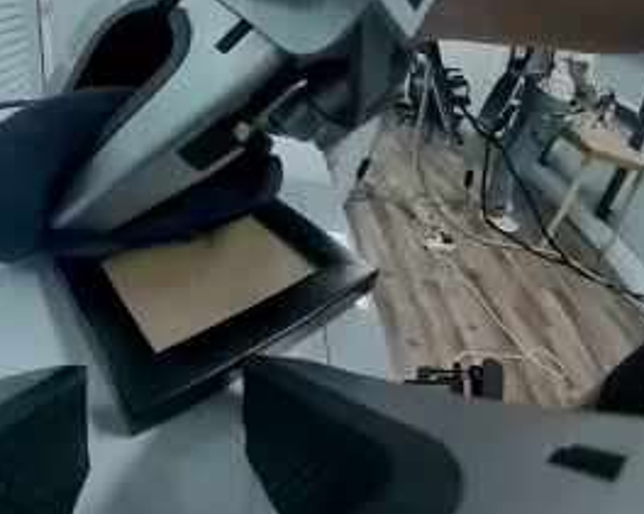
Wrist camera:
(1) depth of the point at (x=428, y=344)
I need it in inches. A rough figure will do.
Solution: 60 inches
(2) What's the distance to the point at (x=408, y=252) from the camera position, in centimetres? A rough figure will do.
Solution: 196 centimetres
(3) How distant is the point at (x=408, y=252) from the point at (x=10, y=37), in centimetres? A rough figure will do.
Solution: 185 centimetres
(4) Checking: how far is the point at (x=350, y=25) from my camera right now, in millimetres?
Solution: 89 millimetres
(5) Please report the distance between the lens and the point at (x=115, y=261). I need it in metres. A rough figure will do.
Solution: 0.13 metres
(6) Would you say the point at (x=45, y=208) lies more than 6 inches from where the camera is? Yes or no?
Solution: no
